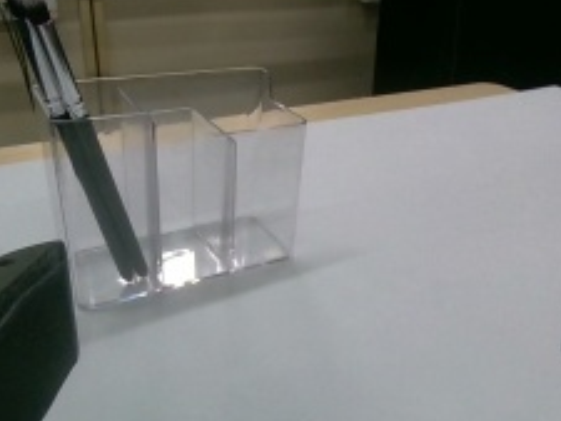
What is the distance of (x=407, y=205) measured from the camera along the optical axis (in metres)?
0.400

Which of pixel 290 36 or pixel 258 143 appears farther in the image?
pixel 290 36

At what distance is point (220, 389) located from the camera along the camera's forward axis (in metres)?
0.234

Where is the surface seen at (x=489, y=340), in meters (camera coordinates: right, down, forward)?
(0.106, 0.066, 0.274)

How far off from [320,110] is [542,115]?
0.803 feet

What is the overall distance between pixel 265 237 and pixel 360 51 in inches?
70.47

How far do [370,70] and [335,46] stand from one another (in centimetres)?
20.3

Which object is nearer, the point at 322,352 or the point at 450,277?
the point at 322,352

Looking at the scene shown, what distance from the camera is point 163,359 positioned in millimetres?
247

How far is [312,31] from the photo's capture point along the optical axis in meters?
1.824

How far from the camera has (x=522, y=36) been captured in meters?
1.368

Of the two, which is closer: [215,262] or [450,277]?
[215,262]

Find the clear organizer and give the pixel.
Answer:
(173,190)

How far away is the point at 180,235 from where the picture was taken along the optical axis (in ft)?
0.910

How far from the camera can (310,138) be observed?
0.504 meters

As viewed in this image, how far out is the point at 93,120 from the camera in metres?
0.229

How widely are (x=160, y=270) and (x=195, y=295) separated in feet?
0.078

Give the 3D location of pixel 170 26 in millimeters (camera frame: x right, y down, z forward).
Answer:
(-315, -527, 1555)
